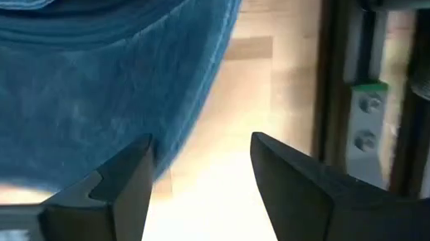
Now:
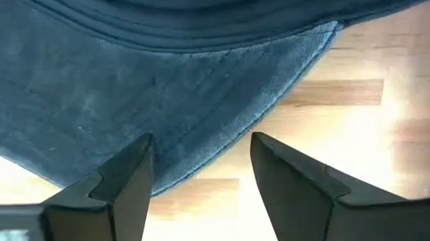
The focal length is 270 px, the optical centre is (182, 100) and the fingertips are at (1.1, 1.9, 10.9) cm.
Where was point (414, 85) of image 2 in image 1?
[293, 41]
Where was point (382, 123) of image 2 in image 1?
[274, 73]
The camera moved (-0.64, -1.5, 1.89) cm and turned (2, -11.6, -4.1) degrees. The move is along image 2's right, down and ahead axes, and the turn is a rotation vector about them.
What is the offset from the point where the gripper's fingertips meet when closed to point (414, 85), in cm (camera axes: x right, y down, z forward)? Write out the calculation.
Same point in image 1: (293, 41)
Lens distortion: small
Corrected for the turn = (293, 41) rotated by (-2, 11.6, 4.1) degrees = (367, 56)
Parallax in x = 367 - 414 = -47 px
Pixels from centre = 367 - 182 = 185 px
Depth = (focal length * move right - pixels from centre * move ahead) / parallax = (270 * (-0.64) - 185 * 1.89) / (-47) = (-172.8 - 349.65) / (-47) = -522.45 / (-47) = 11.1 cm
Right of the camera: about 9.7 cm
Down from the camera: about -0.6 cm
From the fingertips = (right, down, depth) - fingertips = (9.7, -0.6, 11.1) - (1.1, 1.9, 10.9) = (8.6, -2.5, 0.2) cm
Is that point where the fingertips would close? no
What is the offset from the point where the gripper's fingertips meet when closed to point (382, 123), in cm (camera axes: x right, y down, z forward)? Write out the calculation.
Same point in image 1: (274, 73)
Lens distortion: small
Corrected for the turn = (274, 73) rotated by (-2, 11.6, 4.1) degrees = (342, 90)
Parallax in x = 342 - 382 = -40 px
Pixels from centre = 342 - 182 = 160 px
Depth = (focal length * move right - pixels from centre * move ahead) / parallax = (270 * (-0.64) - 160 * 1.89) / (-40) = (-172.8 - 302.4) / (-40) = -475.2 / (-40) = 11.9 cm
Right of the camera = (x - centre x) * depth / focal length = (382 - 182) * 11.9 / 270 = 8.8 cm
Down from the camera = (y - centre y) * depth / focal length = (123 - 100) * 11.9 / 270 = 1.0 cm
From the fingertips = (right, down, depth) - fingertips = (8.8, 1.0, 11.9) - (1.1, 1.9, 10.9) = (7.7, -0.9, 1.0) cm
Is that point where the fingertips would close? no
